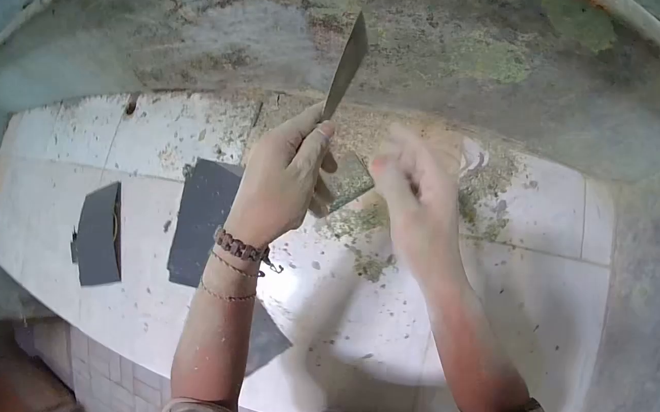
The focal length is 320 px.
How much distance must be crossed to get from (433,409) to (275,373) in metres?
0.290

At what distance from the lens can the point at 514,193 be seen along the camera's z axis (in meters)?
0.519

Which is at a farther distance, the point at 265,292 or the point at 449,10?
the point at 265,292

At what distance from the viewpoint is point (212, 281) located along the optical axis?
0.236 meters

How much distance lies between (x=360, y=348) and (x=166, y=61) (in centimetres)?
65.0

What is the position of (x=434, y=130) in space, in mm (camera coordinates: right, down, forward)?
(191, -146, 556)

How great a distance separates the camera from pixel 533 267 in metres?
0.490

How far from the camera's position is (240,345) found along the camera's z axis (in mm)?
271

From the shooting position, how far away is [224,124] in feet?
1.995

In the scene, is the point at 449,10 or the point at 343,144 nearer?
the point at 449,10

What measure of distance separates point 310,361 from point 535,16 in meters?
0.604

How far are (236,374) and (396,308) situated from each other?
1.026 feet

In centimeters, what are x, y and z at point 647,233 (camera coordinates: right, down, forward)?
(60.3, 3.2, 36.9)

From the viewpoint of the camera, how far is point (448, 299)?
23.4 cm

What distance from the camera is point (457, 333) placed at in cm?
24.1

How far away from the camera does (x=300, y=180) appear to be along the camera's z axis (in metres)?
0.233

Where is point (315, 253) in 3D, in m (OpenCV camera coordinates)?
(-0.025, 0.081, 0.539)

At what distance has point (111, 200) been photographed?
1.965ft

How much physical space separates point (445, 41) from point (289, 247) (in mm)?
408

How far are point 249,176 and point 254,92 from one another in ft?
1.393
